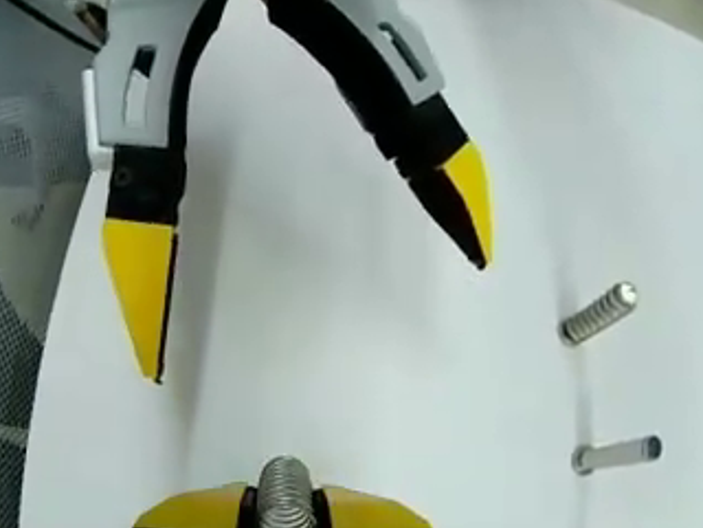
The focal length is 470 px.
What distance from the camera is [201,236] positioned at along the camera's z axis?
0.789 ft

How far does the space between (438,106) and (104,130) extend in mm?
117

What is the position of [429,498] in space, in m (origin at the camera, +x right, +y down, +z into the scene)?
(0.040, 0.107, 0.196)

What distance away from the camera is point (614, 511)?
0.20m

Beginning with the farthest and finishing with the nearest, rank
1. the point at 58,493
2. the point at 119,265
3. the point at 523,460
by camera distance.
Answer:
the point at 523,460 → the point at 58,493 → the point at 119,265

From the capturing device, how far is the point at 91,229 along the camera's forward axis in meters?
0.23

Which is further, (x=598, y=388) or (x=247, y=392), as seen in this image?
(x=598, y=388)

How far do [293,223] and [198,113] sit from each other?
105 millimetres

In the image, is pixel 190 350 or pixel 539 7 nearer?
pixel 190 350

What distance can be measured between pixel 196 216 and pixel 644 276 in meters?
0.29

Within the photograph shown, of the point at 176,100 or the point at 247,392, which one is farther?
the point at 247,392

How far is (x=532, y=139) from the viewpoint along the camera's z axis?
1.009 feet

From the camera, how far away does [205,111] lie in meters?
0.28

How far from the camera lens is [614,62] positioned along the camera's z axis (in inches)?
15.15

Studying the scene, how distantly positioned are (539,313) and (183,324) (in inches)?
7.52

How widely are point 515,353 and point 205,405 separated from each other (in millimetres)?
159

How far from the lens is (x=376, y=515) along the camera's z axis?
3.56 inches

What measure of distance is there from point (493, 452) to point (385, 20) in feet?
0.65

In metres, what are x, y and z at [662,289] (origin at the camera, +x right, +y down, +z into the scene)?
(0.216, 0.014, 0.269)

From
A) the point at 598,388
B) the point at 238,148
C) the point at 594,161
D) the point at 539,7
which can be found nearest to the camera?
the point at 598,388

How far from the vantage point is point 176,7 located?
122 millimetres

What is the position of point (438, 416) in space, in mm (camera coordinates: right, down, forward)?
(44, 73, 214)

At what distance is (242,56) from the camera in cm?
31.1
